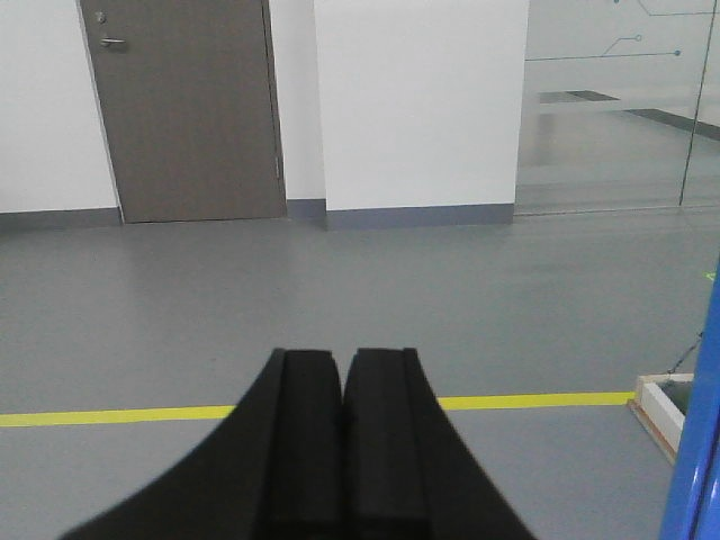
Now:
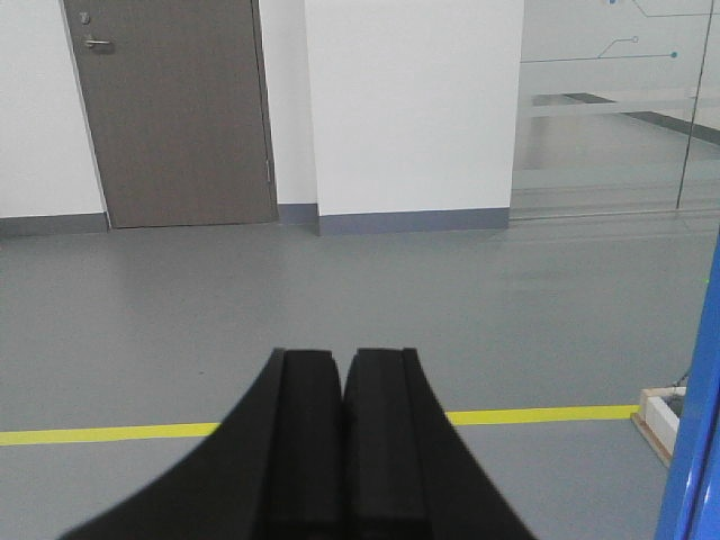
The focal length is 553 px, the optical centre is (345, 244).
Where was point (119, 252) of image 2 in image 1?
[133, 246]
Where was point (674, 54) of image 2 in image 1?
[677, 52]
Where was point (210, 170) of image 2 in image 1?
[221, 166]
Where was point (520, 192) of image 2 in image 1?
[525, 189]
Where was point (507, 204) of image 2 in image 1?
[513, 200]
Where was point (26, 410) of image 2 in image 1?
[45, 393]
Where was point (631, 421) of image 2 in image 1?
[628, 406]
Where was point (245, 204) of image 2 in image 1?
[255, 199]
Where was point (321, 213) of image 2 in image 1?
[329, 208]
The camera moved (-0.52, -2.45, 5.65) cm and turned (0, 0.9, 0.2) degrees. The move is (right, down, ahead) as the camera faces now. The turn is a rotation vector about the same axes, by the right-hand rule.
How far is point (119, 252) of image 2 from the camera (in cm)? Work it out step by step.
Match in image 1: (133, 246)
Lens distortion: small
Corrected for the turn = (133, 246) rotated by (0, -0.9, -0.2) degrees = (123, 247)
Disparity in y = 247 - 252 = -5 px, too small to triangulate
Depth ~ 265.5 cm
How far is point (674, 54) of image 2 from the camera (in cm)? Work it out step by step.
Match in image 1: (677, 52)
Lens distortion: small
Corrected for the turn = (677, 52) rotated by (0, -0.9, -0.2) degrees = (665, 53)
Disparity in x = 665 - 674 = -9 px, too small to triangulate
Depth ~ 253.9 cm
